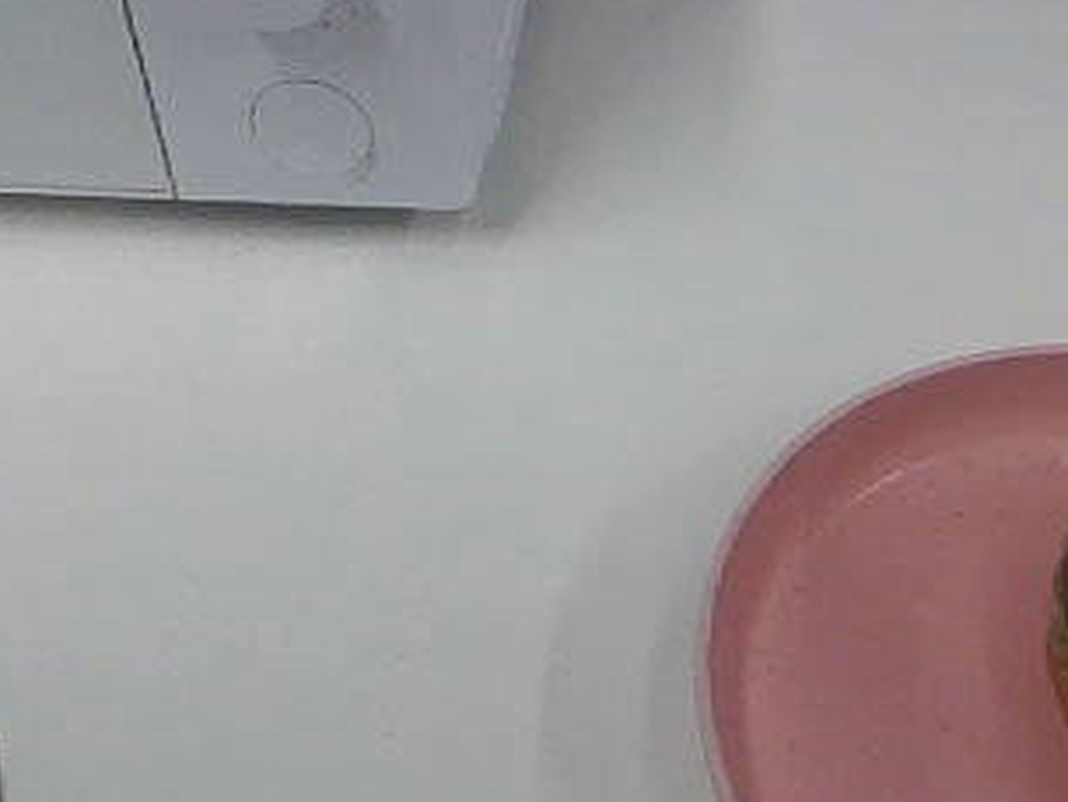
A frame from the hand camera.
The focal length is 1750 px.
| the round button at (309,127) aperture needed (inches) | 1.4 |
